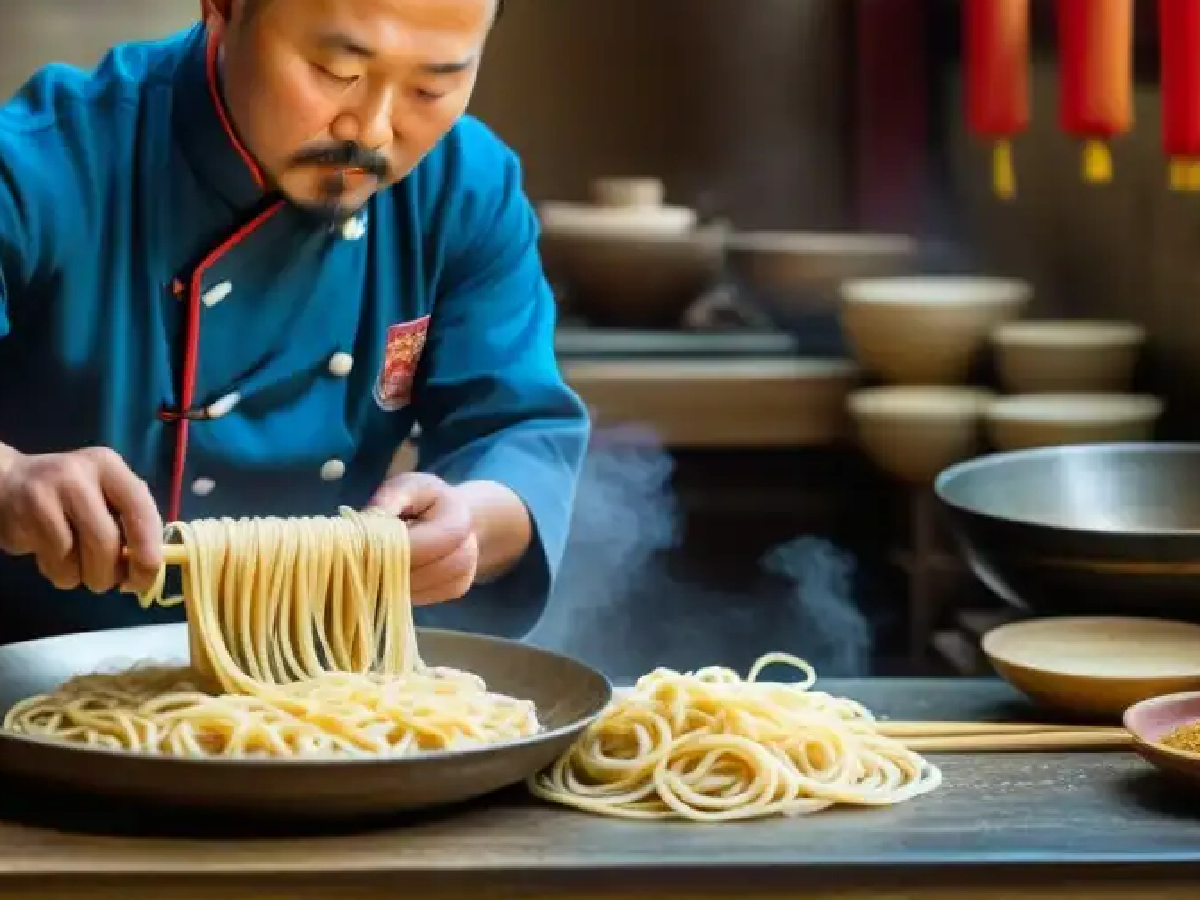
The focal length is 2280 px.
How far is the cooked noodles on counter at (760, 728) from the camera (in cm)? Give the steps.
Edge pixels: (530, 790), (913, 748)
True size ≈ 33.5 cm
Size in the image = sqrt((913 - 530)^2 + (790 - 748)^2) = 385 px
Distance = focal length * true size / size in the image = 2280 * 33.5 / 385 = 198.4 cm
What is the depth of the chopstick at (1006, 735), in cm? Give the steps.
Edge pixels: (887, 735), (1131, 735)
True size ≈ 22.8 cm
Size in the image = 1131 - 887 = 244 px
Distance = focal length * true size / size in the image = 2280 * 22.8 / 244 = 213.0 cm
